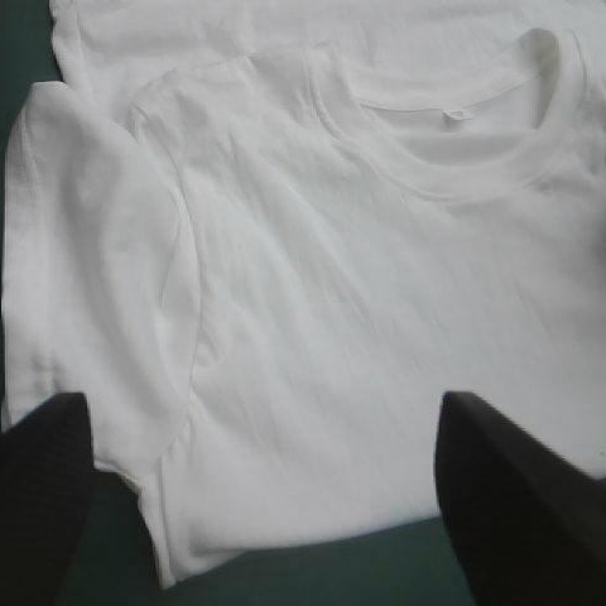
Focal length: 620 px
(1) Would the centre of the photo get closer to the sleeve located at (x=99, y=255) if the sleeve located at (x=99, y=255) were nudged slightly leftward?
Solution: No.
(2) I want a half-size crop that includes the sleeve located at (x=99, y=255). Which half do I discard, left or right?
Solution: Right.
